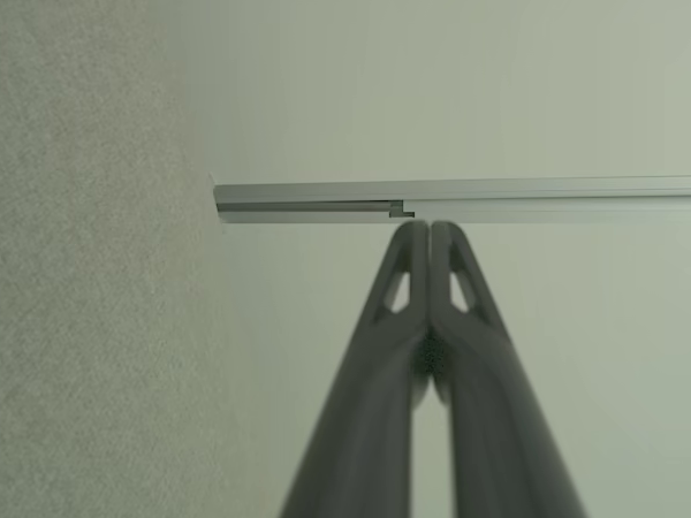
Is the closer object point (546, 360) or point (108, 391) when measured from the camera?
point (108, 391)

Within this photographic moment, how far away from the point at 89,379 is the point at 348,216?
538 mm

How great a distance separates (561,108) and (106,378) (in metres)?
0.580

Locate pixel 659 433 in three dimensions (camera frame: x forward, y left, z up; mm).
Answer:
(929, -537, -304)

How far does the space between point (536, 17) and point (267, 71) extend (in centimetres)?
32.4

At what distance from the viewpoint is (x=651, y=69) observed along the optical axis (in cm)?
61.6

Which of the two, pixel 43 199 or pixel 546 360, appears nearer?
pixel 43 199

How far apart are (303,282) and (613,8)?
1.828ft

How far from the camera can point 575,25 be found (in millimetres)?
601

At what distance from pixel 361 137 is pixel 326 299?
0.879ft

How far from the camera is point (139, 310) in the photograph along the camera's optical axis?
322mm

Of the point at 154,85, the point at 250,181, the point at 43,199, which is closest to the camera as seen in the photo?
the point at 43,199

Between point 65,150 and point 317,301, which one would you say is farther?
point 317,301

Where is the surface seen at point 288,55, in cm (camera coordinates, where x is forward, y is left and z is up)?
(66.8, 6.7, 24.1)

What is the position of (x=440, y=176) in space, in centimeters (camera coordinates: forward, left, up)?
(73.7, -12.6, 11.0)

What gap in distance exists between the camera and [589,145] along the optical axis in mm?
684

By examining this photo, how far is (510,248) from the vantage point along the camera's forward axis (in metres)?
0.786

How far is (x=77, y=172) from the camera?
0.270 metres

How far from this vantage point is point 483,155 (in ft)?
2.337

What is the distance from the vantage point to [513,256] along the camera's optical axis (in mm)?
792

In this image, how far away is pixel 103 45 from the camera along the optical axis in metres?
0.292

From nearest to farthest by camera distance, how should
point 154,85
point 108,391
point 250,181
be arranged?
1. point 108,391
2. point 154,85
3. point 250,181

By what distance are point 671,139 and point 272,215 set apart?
54.4 cm
